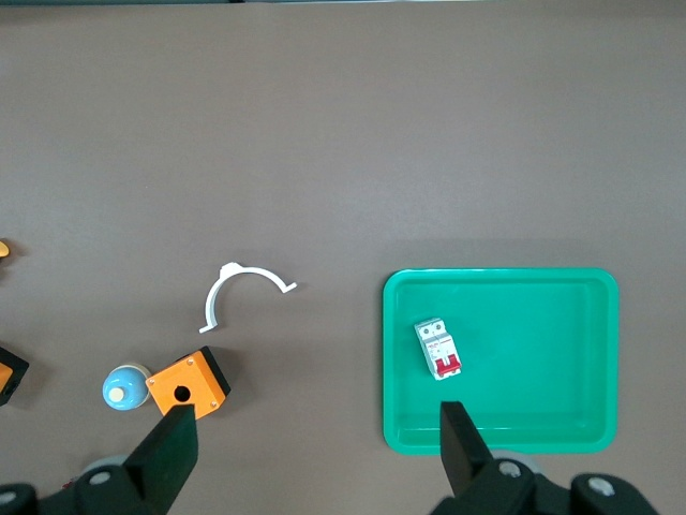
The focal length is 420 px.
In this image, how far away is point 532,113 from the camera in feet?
1.94

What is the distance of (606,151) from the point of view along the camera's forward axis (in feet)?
1.95

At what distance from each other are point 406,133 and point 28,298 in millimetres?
598

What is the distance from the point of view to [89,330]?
60.0 cm

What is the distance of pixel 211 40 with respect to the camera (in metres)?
0.59

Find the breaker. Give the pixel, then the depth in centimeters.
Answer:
(438, 349), 54.0 centimeters

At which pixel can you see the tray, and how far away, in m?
[535,374], 0.605 m

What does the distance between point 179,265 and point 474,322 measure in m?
0.43

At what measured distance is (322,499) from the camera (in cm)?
61.1

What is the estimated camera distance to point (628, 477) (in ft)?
2.01

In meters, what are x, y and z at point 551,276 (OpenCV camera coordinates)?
(0.290, 0.024, 0.581)

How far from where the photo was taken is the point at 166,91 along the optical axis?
588 millimetres

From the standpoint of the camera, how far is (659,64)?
1.937ft

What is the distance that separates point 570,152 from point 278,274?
0.46 m

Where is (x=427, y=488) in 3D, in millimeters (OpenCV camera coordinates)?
(121, 340, 611)

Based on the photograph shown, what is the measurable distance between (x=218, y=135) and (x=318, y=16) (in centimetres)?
22.2

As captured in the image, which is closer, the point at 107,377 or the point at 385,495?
the point at 107,377
